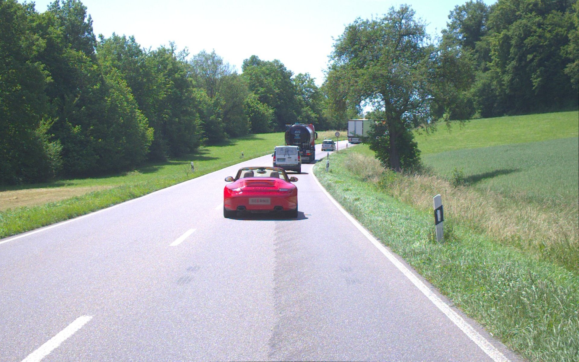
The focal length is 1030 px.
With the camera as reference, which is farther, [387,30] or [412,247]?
[387,30]

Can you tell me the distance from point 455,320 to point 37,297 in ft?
15.5

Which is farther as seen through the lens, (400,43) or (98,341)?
(400,43)

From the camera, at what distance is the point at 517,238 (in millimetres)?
22342

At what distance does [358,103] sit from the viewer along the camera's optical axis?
70315 mm

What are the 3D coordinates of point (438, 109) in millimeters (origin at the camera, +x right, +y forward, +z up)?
(9144, 62827, 4089)

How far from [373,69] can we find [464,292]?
51.0m

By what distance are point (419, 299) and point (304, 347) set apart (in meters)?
3.28

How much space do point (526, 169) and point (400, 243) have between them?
47242mm

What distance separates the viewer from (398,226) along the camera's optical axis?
68.1 ft

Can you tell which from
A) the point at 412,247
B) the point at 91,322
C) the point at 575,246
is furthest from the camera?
the point at 575,246

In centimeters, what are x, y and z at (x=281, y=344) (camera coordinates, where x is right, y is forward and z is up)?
(-5, 857, -137)

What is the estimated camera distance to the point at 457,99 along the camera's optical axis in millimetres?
65265

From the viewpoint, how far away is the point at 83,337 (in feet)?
29.1

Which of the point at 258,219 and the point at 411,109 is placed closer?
the point at 258,219

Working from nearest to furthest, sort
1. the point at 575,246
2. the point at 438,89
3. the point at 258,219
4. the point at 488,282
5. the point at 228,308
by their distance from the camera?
the point at 228,308 → the point at 488,282 → the point at 575,246 → the point at 258,219 → the point at 438,89

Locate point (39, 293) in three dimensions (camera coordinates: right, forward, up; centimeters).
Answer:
(-286, 1190, -133)

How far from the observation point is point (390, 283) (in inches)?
504

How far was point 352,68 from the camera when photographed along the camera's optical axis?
6898 centimetres

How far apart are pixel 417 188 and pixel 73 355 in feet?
130

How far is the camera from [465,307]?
10.6 meters

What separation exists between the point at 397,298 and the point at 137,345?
380 centimetres

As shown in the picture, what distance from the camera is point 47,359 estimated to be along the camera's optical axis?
7.87m
